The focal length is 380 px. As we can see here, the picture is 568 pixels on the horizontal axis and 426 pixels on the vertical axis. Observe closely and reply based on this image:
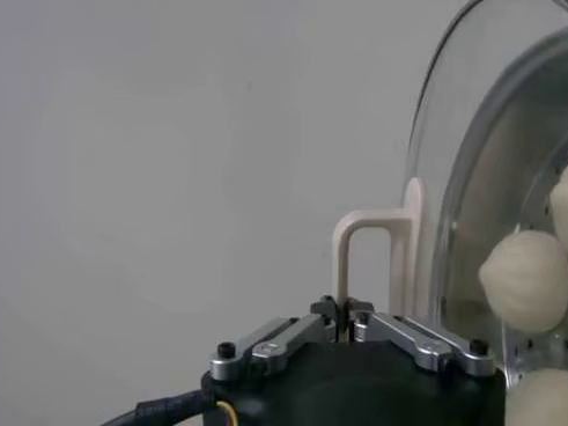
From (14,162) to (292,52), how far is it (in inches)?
18.14

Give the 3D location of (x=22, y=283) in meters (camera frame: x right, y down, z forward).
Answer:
(-0.423, 0.114, 0.655)

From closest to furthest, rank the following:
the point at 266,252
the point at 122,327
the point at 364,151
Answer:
the point at 364,151
the point at 266,252
the point at 122,327

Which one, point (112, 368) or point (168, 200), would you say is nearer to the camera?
point (168, 200)

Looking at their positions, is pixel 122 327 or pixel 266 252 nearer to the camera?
pixel 266 252

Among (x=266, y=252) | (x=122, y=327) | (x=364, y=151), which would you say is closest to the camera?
(x=364, y=151)

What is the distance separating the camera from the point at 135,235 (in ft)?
2.015

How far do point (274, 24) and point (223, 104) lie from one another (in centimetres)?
13.2

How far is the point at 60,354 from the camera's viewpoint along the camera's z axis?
2.181 feet

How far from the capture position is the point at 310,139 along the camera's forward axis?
1.801ft

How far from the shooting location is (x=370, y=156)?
0.541 meters

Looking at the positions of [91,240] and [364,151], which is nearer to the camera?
[364,151]

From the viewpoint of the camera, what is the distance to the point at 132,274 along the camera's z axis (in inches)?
24.61

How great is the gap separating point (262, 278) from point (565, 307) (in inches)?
16.44

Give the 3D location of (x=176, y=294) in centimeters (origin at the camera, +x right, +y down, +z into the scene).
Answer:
(-16.9, 12.9, 61.9)

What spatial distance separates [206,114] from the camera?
569mm

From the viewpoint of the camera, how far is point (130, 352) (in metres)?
0.646

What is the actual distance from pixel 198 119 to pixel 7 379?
0.552 m

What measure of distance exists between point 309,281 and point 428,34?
394 millimetres

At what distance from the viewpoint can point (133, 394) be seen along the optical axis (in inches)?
25.84

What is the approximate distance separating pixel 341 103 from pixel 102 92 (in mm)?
354

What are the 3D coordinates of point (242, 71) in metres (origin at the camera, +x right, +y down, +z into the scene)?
(-0.058, -0.202, 0.551)

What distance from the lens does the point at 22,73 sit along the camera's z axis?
603 millimetres
